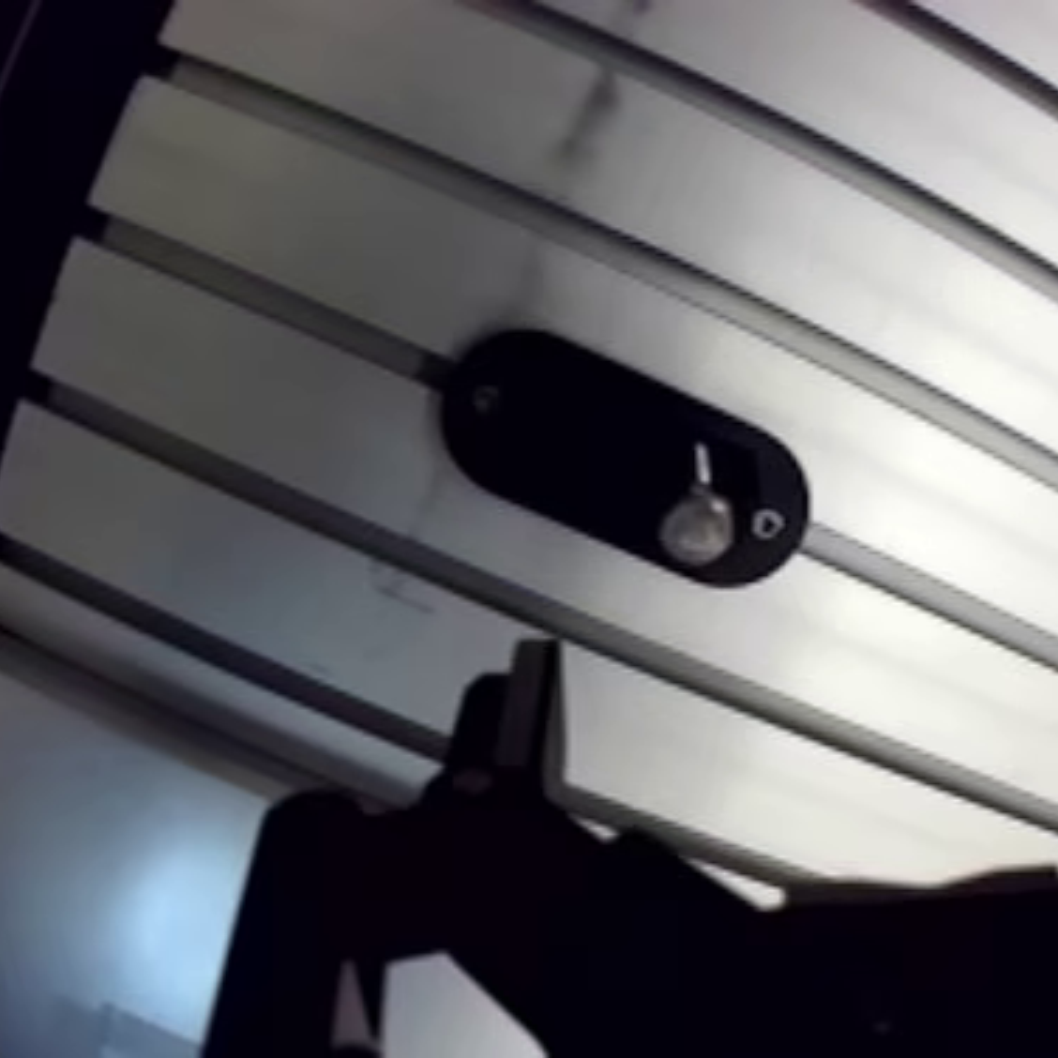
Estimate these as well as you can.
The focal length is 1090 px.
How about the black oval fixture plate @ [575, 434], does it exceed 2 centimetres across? Yes
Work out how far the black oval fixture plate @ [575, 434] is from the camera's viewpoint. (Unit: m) ~0.280 metres
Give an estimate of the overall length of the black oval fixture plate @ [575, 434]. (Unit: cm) ~10.4 centimetres
